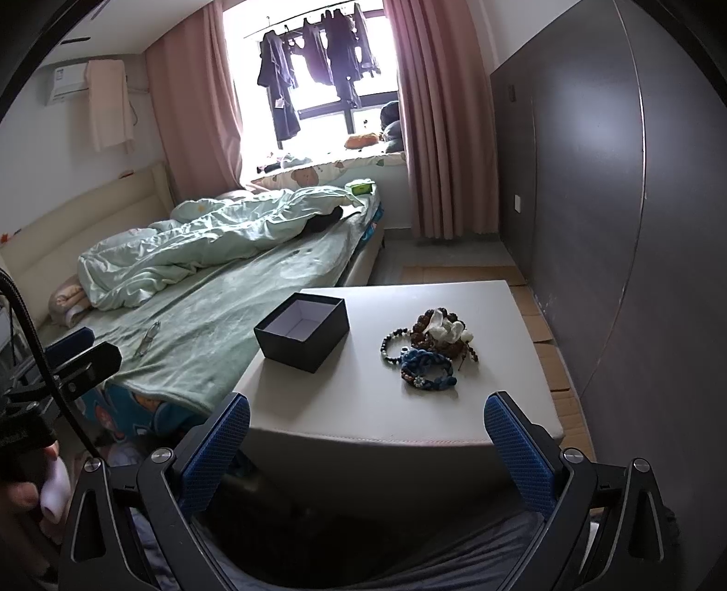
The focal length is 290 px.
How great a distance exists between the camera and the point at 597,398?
568 millimetres

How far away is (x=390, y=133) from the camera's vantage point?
1733mm

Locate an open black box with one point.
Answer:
[303,330]

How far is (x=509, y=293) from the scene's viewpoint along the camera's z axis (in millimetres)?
481

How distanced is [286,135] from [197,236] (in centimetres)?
155.1

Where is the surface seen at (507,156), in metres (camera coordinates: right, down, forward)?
(0.833, -0.827, 1.384)

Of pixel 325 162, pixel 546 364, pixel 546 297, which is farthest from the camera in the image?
pixel 325 162

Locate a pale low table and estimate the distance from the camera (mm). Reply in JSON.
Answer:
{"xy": [362, 412], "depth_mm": 321}

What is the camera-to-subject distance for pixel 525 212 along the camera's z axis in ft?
4.07

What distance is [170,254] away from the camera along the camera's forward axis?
0.92m

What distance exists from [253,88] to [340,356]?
276.2cm

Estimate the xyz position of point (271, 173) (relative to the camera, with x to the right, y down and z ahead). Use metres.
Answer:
(-0.730, -0.988, 2.062)

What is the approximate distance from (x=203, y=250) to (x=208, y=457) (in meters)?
1.02

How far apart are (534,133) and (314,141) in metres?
2.28

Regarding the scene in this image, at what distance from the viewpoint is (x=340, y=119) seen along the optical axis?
2.50m

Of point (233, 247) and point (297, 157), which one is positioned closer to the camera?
point (233, 247)

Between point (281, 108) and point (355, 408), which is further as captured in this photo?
point (281, 108)

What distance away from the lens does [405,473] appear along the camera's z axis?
29.5 centimetres

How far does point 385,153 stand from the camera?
5.877 feet
